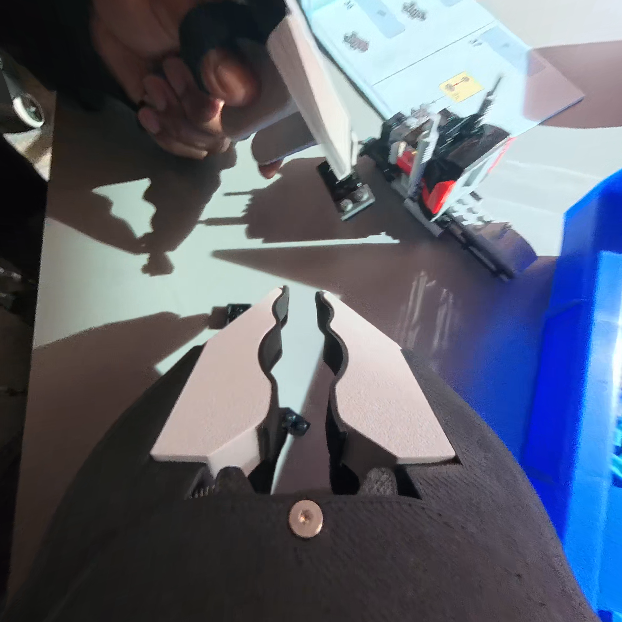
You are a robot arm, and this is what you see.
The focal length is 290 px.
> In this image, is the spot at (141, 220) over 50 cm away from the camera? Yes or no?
No.
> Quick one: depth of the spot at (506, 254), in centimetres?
~17.0 cm.
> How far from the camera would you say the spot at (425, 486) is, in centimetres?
~5.9 cm.
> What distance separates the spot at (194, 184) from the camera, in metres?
~0.222 m.
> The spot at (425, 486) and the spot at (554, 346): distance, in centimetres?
~12.0 cm.
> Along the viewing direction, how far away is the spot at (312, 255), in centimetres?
~19.9 cm.
